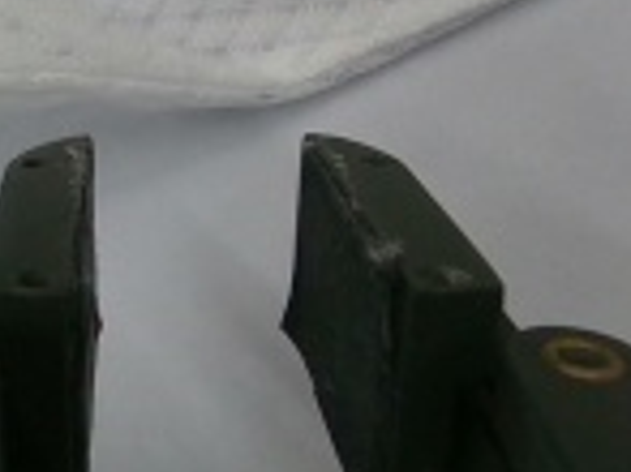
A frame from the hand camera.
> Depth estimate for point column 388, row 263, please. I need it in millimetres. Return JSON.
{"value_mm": 80}
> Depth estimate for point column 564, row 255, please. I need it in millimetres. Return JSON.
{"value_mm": 153}
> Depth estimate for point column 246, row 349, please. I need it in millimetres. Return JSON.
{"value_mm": 145}
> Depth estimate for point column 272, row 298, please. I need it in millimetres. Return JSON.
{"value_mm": 150}
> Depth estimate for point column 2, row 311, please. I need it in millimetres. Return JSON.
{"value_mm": 72}
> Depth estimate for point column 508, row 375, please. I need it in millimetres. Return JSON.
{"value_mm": 75}
